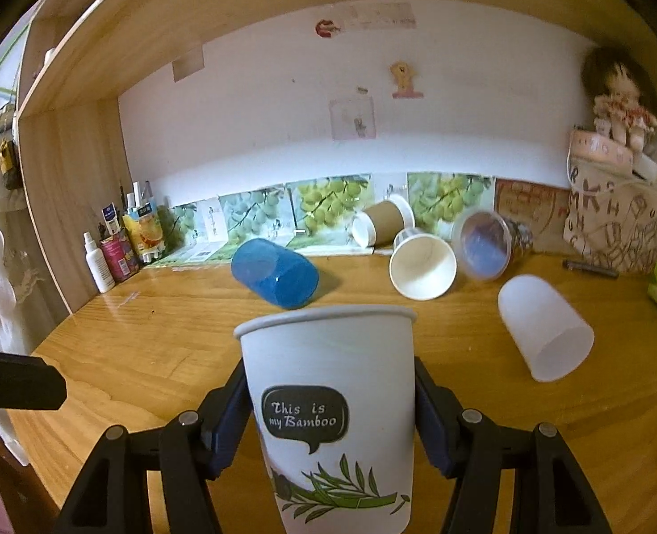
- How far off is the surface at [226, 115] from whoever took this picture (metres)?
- 0.441 metres
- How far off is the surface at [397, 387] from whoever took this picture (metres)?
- 0.075 metres
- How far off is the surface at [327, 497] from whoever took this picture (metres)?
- 0.059 metres
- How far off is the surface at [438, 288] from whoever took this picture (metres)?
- 0.282 metres
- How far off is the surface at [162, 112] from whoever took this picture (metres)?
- 0.452 metres
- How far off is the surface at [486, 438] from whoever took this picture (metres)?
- 0.057 metres
